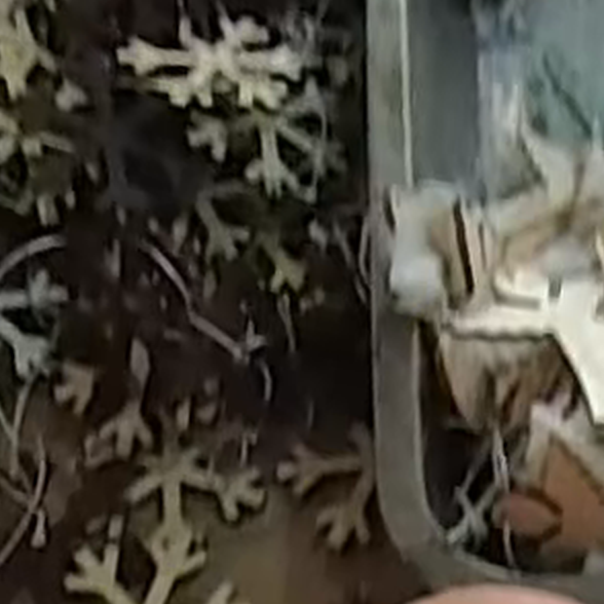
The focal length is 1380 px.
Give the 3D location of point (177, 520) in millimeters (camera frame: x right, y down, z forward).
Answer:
(-35, 62, 391)

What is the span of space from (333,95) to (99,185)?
88 millimetres

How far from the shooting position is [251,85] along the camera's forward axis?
17.08 inches

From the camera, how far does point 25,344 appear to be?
425mm

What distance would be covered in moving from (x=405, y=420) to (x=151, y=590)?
0.088 m

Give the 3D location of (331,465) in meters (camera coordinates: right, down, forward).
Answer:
(0.009, 0.047, 0.393)

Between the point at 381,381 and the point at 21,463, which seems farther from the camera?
the point at 21,463

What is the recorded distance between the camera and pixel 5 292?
0.426m

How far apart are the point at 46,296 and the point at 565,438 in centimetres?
19.0

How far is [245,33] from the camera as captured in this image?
1.503 ft

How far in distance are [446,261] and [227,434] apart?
8.6 centimetres

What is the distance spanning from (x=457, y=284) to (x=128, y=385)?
10.3 centimetres

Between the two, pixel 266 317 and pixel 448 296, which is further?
pixel 266 317

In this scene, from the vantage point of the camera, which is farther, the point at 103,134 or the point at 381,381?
the point at 103,134

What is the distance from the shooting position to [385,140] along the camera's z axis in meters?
0.407

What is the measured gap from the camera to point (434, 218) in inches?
14.34

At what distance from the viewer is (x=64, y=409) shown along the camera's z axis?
0.411 metres

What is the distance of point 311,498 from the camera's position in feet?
1.279

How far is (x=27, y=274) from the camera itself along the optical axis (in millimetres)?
436

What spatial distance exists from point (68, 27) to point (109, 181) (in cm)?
5.8

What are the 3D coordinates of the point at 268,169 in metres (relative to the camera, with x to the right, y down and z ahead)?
(-0.010, -0.040, 0.428)
